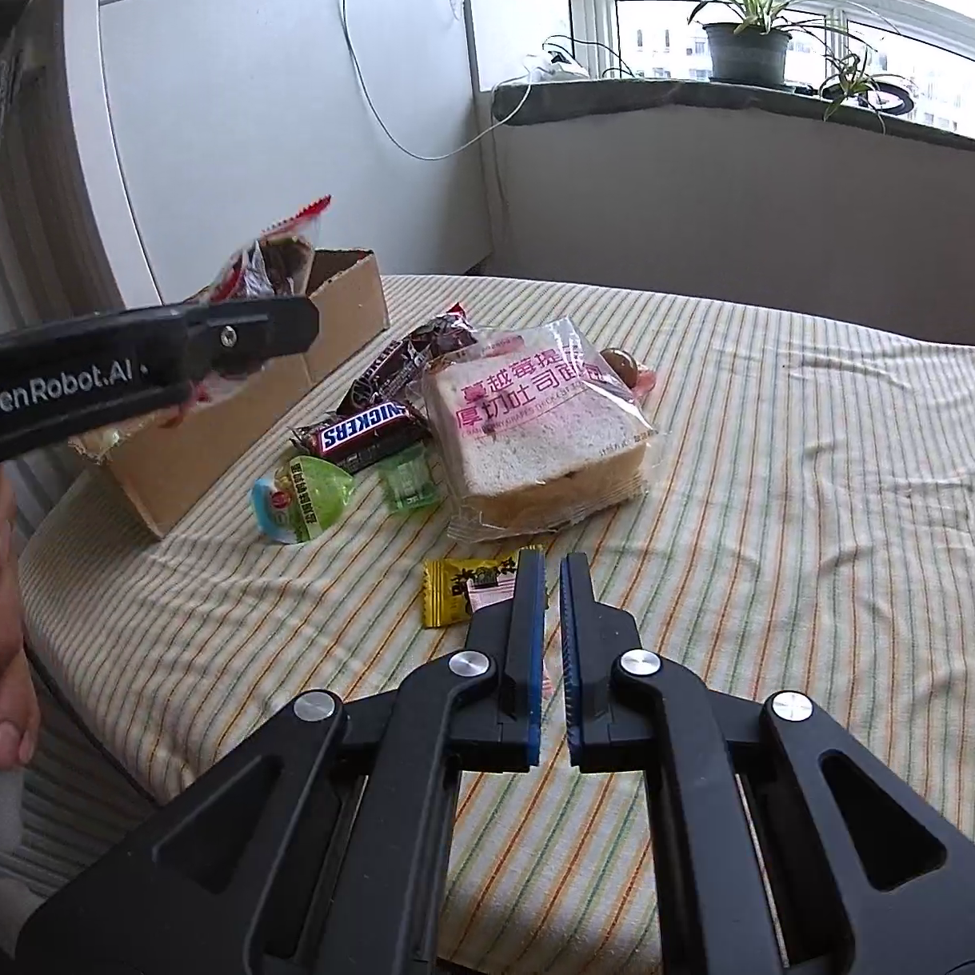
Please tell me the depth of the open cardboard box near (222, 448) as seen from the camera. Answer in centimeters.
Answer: 24.1
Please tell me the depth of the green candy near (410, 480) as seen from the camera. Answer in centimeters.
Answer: 22.5
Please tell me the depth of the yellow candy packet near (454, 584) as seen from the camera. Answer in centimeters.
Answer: 17.9
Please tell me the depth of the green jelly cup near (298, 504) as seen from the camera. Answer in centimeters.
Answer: 20.6
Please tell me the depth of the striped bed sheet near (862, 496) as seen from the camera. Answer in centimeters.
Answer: 20.0
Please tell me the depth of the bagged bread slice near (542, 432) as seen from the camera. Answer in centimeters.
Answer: 20.3
